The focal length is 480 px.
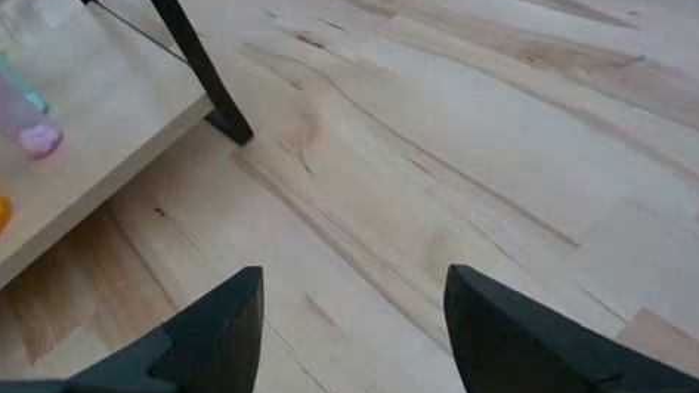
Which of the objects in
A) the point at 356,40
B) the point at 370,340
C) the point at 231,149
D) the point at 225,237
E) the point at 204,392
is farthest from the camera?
the point at 356,40

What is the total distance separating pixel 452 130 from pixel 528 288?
0.309 ft

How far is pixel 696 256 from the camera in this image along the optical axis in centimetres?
19.7

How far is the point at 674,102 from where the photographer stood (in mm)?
239

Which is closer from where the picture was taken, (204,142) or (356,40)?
(204,142)

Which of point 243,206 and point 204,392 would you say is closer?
point 204,392

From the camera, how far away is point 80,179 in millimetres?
248

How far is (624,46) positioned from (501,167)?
9.9 centimetres

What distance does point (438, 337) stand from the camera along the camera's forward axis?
0.200 m

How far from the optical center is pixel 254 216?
0.847ft

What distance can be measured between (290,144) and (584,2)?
19.0 cm

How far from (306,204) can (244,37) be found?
0.172m

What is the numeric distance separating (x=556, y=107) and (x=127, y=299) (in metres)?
0.243

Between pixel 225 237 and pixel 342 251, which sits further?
pixel 225 237

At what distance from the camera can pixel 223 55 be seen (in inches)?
13.87

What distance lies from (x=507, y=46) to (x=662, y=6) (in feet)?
0.265

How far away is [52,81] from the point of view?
314 mm

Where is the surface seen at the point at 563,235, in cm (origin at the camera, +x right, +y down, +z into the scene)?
(9.1, 1.7, 21.4)

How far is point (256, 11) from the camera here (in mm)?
376

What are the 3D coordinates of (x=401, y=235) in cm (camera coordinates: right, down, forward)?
(2.4, 1.9, 23.1)

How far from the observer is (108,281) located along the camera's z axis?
10.07 inches

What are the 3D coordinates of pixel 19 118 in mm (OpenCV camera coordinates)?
(-183, -43, 251)

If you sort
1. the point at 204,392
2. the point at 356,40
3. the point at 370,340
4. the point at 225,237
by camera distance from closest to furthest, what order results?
1. the point at 204,392
2. the point at 370,340
3. the point at 225,237
4. the point at 356,40
